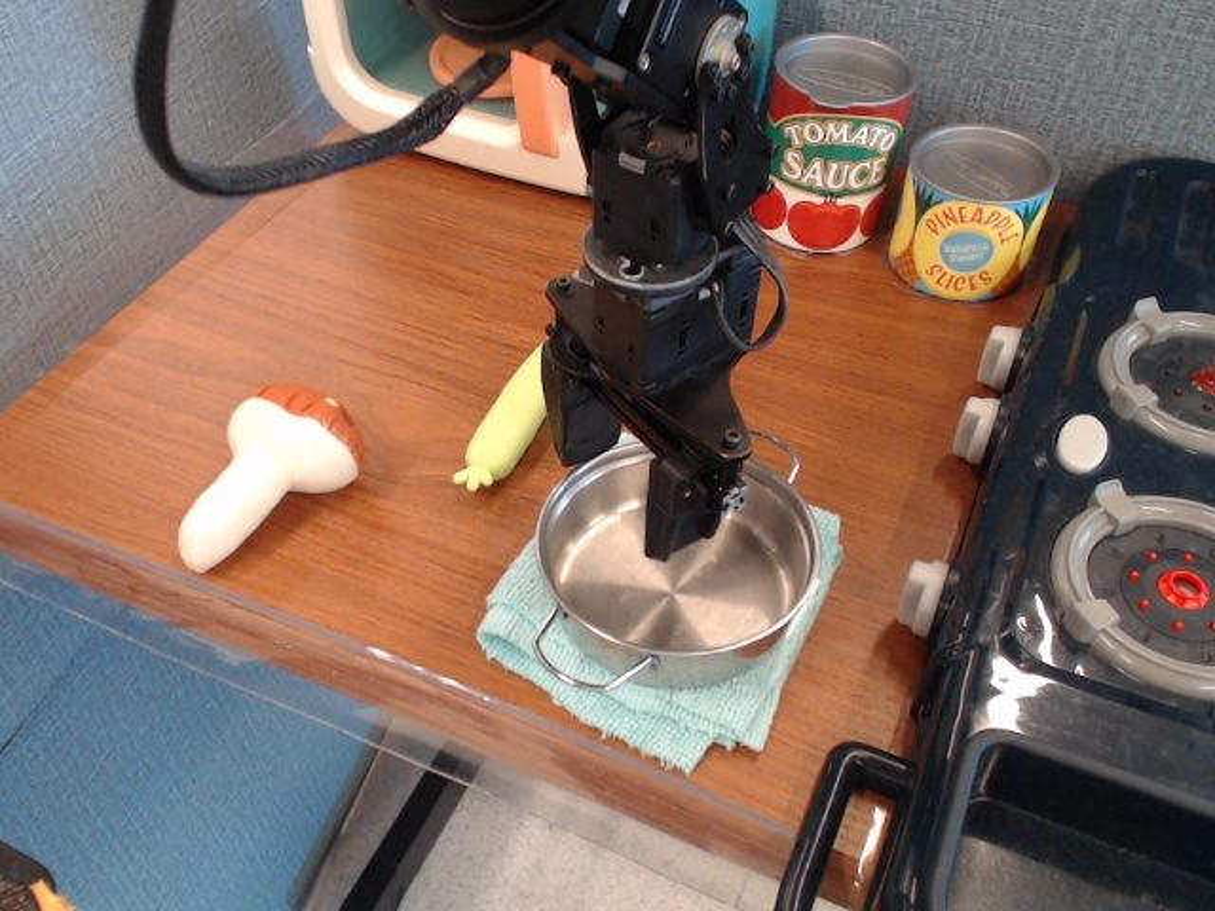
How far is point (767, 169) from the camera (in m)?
0.34
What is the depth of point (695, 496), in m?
0.37
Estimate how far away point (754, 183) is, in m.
0.33
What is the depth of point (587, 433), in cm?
42.3
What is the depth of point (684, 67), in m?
0.28
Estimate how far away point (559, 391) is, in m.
0.40
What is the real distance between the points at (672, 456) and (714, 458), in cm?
1.3
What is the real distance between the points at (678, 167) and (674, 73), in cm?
3.7
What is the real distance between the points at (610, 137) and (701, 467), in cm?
10.4
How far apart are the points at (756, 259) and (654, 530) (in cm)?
9.6
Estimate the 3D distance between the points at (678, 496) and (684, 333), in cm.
5.1
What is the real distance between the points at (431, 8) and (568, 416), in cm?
19.5
